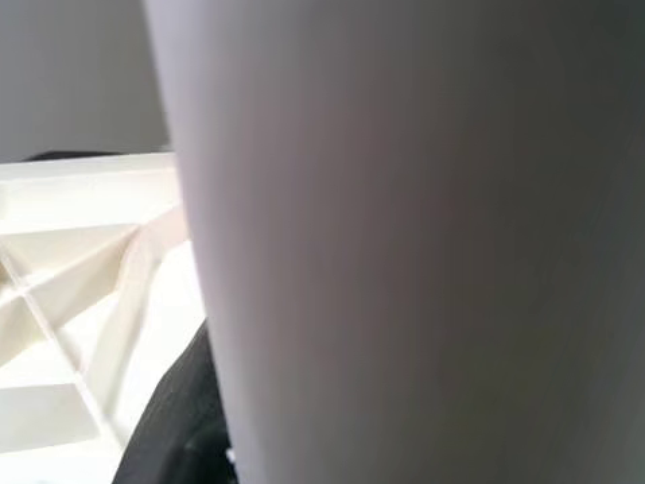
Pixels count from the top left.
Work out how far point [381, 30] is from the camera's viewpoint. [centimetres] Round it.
4 cm.
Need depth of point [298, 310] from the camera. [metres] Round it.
0.06 m.
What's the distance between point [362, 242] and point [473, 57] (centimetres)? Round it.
2 cm.
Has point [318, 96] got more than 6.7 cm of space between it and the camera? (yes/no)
No.
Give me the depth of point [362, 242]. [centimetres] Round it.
5 cm.
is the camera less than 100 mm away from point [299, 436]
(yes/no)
Yes.
